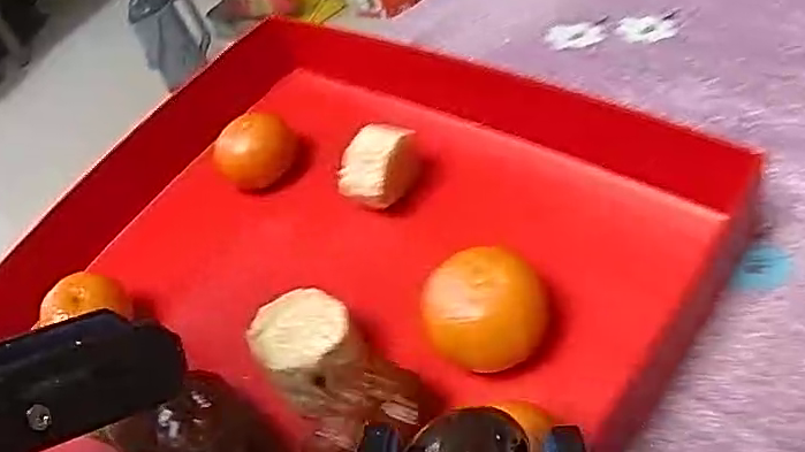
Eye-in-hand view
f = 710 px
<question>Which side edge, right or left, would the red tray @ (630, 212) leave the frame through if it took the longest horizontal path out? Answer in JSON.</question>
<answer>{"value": "left"}</answer>
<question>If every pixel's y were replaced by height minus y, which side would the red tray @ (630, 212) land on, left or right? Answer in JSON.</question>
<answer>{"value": "right"}</answer>
